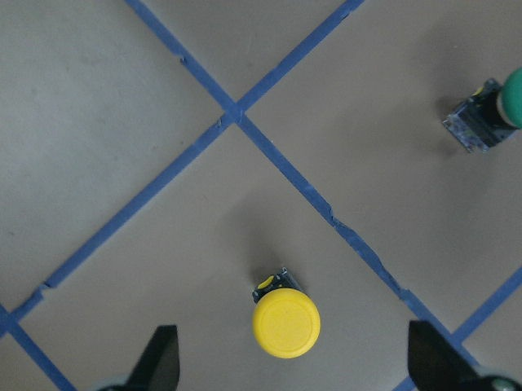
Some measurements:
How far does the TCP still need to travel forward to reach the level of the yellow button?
Roughly 2.9 inches

